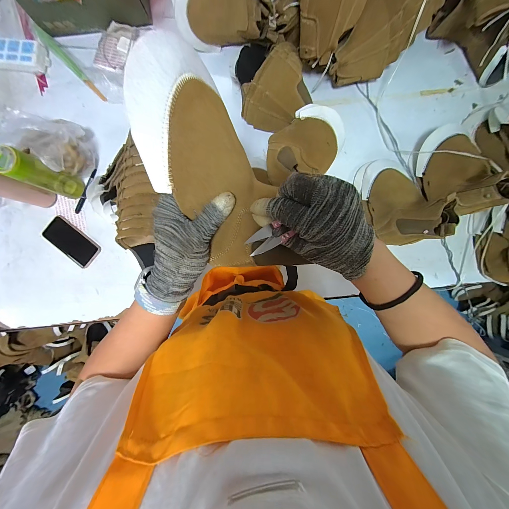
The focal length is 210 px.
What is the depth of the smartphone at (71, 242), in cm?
63.7
